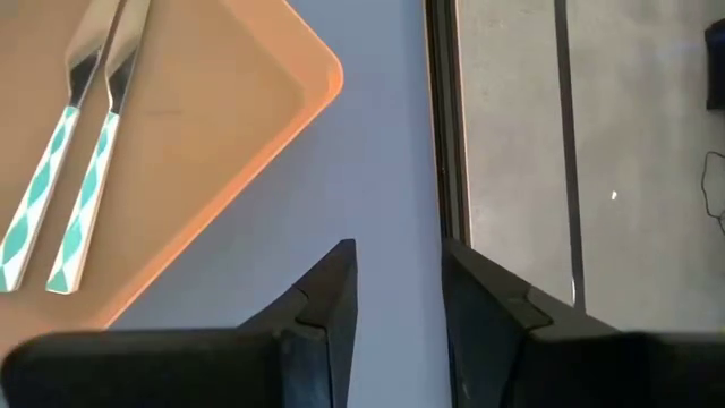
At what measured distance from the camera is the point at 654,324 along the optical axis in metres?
1.88

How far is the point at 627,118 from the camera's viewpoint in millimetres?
1773

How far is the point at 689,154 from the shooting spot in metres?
1.97

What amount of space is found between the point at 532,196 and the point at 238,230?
4.977 ft

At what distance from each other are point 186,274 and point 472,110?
4.453 feet

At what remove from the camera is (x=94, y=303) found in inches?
9.45

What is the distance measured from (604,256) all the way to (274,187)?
75.23 inches

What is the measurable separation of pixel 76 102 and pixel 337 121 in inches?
7.12

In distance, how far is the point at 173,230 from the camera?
0.26 metres

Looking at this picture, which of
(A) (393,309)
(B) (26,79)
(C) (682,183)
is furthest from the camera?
(C) (682,183)

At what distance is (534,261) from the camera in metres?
1.56

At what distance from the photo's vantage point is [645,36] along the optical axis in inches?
71.46

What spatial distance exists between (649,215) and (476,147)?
3.739ft

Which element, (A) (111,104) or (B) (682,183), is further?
(B) (682,183)

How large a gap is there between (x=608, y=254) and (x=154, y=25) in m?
2.03

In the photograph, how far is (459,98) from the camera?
13.44 inches

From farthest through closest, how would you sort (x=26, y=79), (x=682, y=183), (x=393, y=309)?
1. (x=682, y=183)
2. (x=393, y=309)
3. (x=26, y=79)

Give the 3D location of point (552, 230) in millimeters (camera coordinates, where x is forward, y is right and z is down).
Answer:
(1597, 840, 125)

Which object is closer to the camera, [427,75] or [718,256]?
[427,75]

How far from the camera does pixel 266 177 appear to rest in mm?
288

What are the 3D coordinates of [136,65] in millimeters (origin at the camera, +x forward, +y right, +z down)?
(253, -155, -95)

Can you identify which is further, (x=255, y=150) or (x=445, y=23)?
(x=445, y=23)

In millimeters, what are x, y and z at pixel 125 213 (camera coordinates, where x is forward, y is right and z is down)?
(250, -161, 8)
